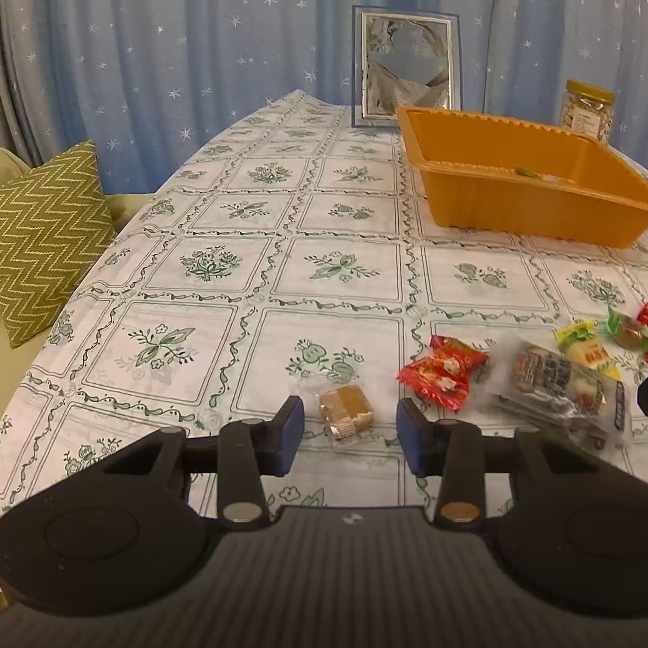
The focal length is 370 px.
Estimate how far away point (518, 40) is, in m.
0.614
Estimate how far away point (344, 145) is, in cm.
45.9
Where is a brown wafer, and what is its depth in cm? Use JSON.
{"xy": [347, 411], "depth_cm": 16.2}
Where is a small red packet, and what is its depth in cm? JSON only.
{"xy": [441, 374], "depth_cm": 17.3}
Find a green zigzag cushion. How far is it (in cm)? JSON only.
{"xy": [38, 240], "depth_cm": 59.1}
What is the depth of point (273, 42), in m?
0.657
